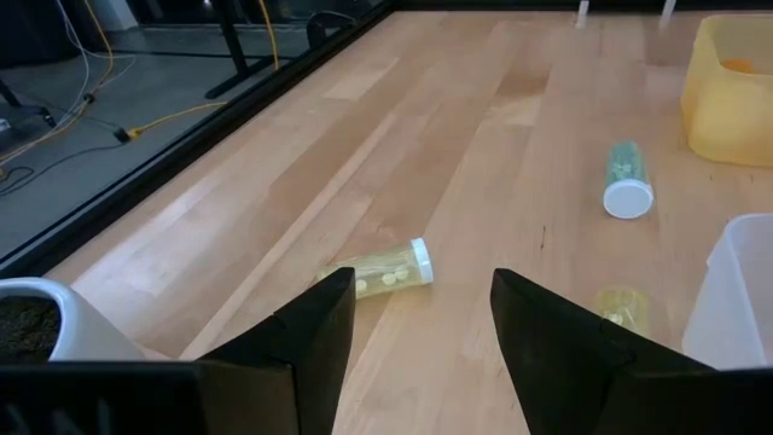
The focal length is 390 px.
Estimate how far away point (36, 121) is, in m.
2.639
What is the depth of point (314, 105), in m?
0.448
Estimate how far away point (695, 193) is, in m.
0.270
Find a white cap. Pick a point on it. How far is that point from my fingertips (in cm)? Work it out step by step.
Where the fingertips would meet: at (426, 289), depth ≈ 11.0 cm
White cap: at (629, 197), depth ≈ 25.1 cm
Forward = object depth − fingertip depth = 25.1 − 11.0 = 14.1 cm
Right of the fingertips ≈ 14.5 cm
Down from the fingertips ≈ -3.4 cm
Straight-line distance = √(forward² + right² + down²) = √(14.1² + 14.5² + (-3.4)²) = 20.5 cm
